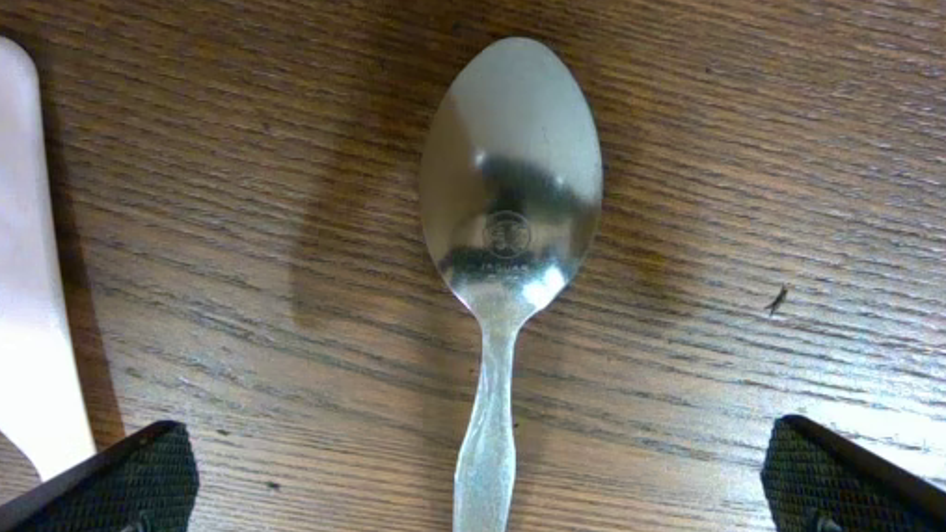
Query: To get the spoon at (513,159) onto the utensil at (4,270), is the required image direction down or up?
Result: down
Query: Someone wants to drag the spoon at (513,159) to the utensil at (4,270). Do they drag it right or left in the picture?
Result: left
